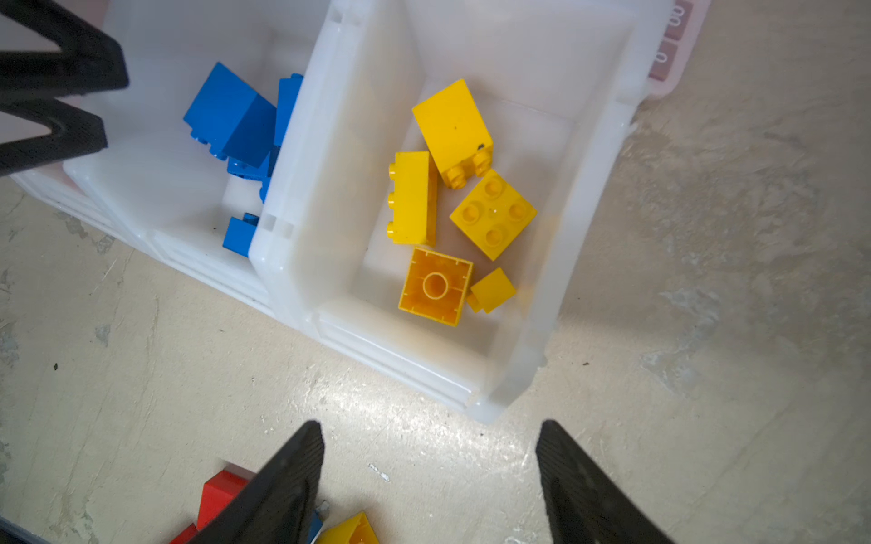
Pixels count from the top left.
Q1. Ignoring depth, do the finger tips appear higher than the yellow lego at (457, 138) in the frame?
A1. No.

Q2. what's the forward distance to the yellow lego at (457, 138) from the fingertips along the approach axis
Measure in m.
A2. About 0.114 m.

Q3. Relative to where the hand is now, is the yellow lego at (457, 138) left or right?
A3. Right.

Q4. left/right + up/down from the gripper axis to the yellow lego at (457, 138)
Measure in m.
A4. Right: 0.017 m, then up: 0.071 m.

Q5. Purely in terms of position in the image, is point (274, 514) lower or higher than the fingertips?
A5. Lower.

